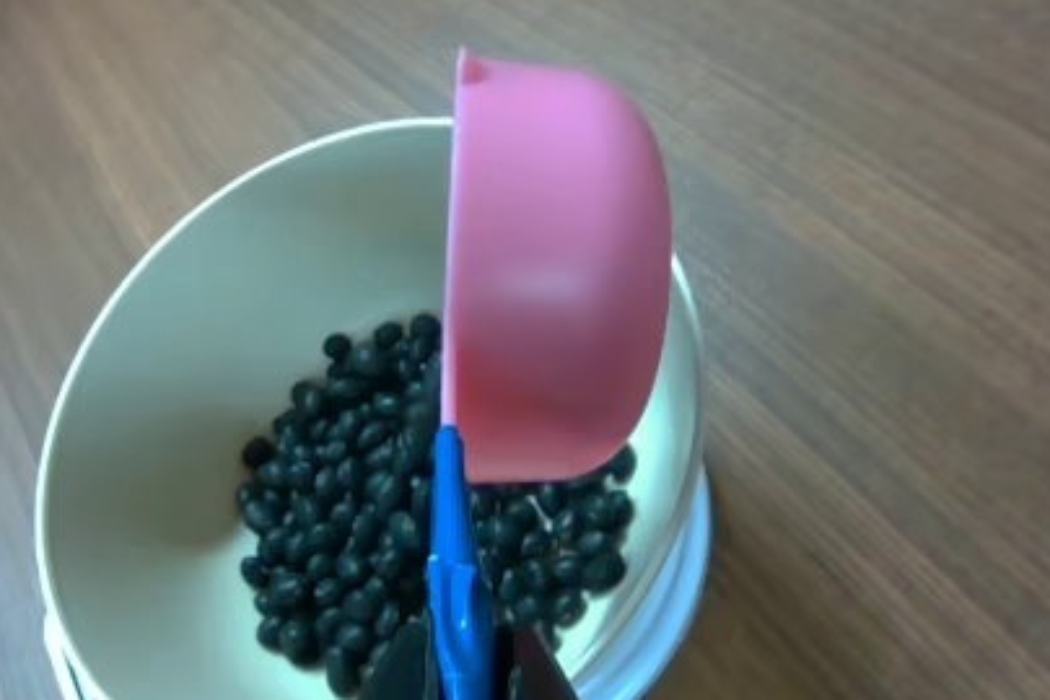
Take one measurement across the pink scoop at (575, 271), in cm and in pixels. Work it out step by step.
Real size: about 3.5 cm
Edges: (449, 266), (666, 276)
Size in the image = sqrt((666 - 449)^2 + (276 - 266)^2) = 217 px
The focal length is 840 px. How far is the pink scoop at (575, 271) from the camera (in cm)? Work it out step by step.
Distance from the camera = focal length * real size / size in the image = 840 * 3.5 / 217 = 13.5 cm
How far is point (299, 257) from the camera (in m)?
0.26
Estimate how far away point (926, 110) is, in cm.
29.9
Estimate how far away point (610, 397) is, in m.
0.13
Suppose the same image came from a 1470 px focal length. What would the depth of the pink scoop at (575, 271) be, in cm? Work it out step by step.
Distance from the camera = focal length * real size / size in the image = 1470 * 3.5 / 217 = 23.7 cm
